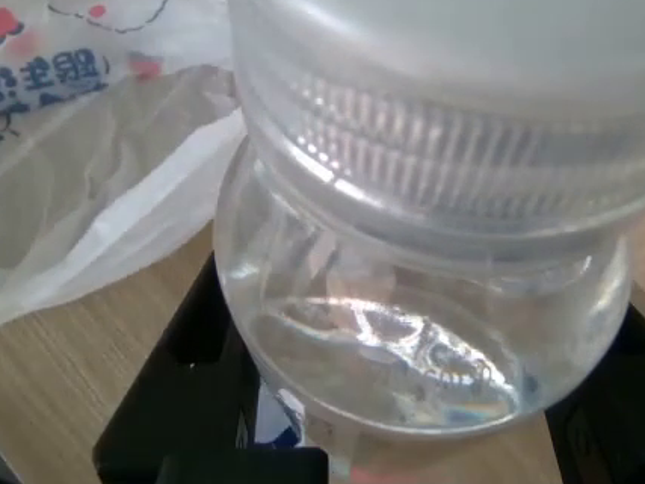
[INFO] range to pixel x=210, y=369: 0.080m.
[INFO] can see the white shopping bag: Yes.
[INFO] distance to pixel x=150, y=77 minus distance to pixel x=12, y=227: 0.071m.
